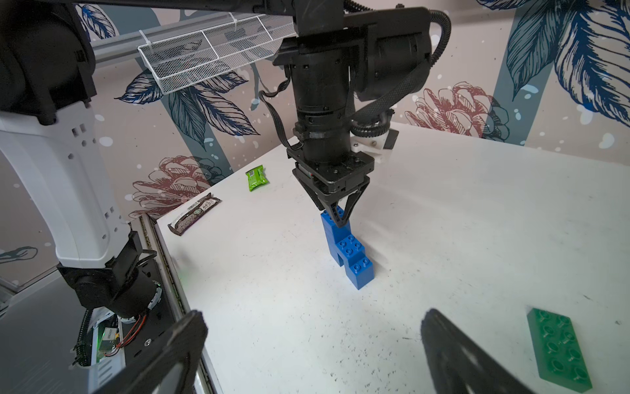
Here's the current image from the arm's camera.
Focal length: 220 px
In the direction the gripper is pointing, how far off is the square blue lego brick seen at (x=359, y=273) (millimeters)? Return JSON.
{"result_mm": 180}

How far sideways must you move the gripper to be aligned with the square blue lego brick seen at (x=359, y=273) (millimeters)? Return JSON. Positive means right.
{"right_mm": 66}

